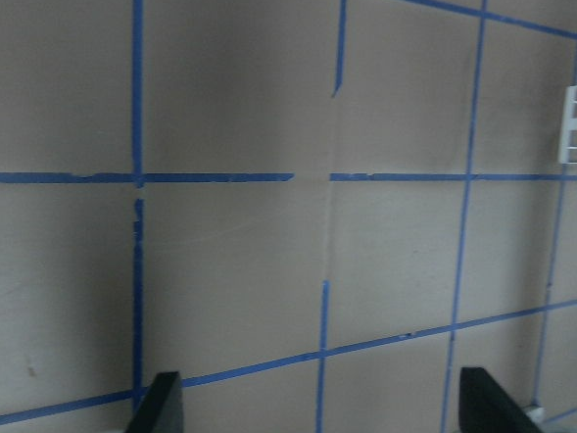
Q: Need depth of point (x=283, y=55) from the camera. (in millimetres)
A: 534
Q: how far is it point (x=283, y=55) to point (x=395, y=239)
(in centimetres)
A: 29.6
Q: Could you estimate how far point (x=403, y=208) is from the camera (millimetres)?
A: 649
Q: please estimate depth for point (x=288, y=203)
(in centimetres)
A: 56.2
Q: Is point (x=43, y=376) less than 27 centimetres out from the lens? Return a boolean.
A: false
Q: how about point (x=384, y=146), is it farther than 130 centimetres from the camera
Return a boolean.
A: false
